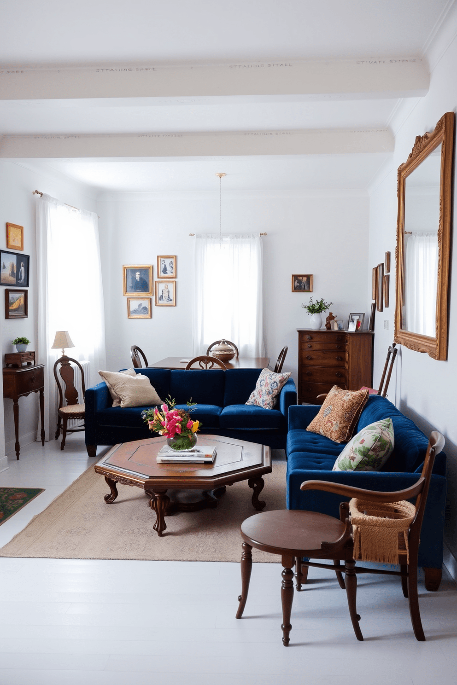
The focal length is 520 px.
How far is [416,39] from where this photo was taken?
3.28 m

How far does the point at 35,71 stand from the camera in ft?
12.2

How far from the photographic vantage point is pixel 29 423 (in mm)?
5797

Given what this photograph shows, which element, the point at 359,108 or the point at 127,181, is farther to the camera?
the point at 127,181

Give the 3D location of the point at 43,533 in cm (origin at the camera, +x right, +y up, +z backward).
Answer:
(-122, -126, -344)

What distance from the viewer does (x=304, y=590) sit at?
277 cm

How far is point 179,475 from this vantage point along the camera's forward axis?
3.46 metres

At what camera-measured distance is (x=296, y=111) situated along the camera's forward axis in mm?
4434

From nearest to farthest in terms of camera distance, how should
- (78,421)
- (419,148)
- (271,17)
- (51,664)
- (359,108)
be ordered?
(51,664)
(271,17)
(419,148)
(359,108)
(78,421)

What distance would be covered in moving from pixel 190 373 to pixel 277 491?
1.97 meters

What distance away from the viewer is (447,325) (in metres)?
3.10

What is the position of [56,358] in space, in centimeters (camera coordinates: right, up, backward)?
(-208, -20, -629)

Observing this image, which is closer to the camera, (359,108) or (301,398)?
(359,108)

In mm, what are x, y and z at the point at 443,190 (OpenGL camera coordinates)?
(1296, 916, -3135)

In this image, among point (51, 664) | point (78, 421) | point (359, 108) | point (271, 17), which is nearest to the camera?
point (51, 664)

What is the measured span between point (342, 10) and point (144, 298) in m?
5.42

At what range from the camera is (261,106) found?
429 cm

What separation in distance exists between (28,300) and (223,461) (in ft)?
10.5

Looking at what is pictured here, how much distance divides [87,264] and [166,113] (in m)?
3.16

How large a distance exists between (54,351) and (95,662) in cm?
451

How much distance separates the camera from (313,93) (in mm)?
3600

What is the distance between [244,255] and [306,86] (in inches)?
161

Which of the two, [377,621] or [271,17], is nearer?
[377,621]
